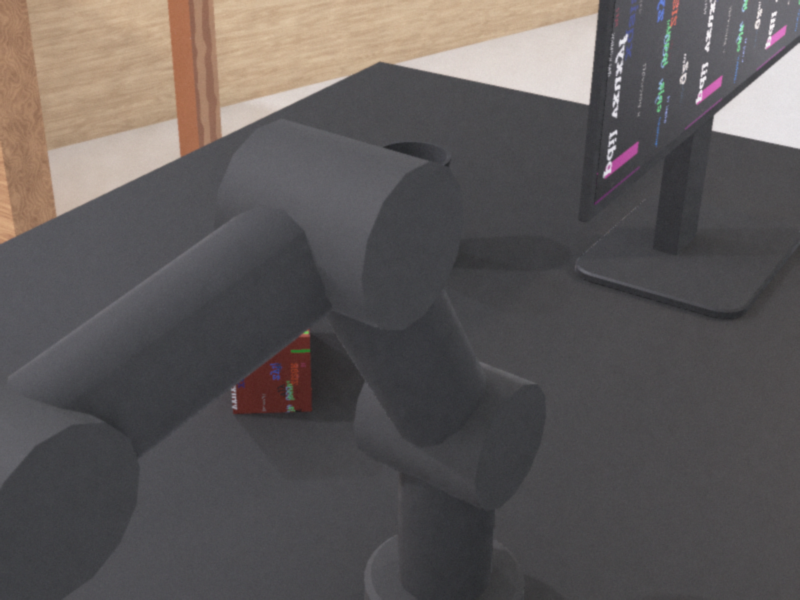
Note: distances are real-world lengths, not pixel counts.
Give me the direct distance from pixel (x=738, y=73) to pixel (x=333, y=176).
About 75.7 cm.

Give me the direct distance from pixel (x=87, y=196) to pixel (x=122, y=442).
About 303.2 cm.

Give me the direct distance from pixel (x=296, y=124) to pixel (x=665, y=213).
About 69.5 cm.

